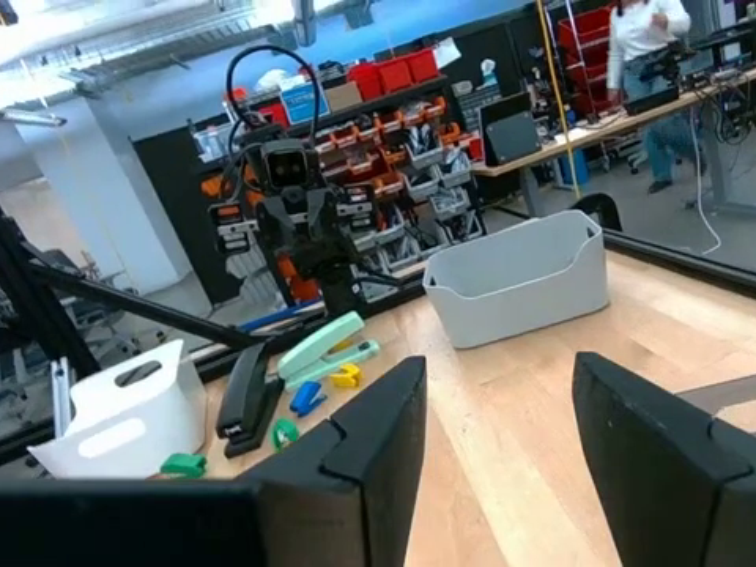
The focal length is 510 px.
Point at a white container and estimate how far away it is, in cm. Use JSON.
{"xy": [518, 259], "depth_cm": 64.3}
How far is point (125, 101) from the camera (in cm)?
434.4
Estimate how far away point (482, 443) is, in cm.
39.4
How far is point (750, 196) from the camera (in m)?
3.091
